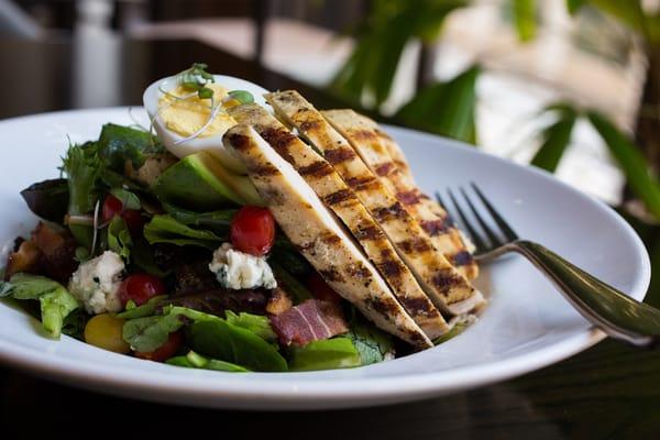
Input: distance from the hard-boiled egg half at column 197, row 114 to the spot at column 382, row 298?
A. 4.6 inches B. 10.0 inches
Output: A.
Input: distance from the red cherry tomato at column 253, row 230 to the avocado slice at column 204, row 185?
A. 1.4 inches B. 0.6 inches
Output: A.
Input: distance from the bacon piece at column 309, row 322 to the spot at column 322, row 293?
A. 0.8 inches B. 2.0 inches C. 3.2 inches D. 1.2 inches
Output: D.
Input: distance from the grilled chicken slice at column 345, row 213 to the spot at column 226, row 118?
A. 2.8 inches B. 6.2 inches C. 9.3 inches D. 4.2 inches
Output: A.
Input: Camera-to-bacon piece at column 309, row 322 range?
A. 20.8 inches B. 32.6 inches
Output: A.
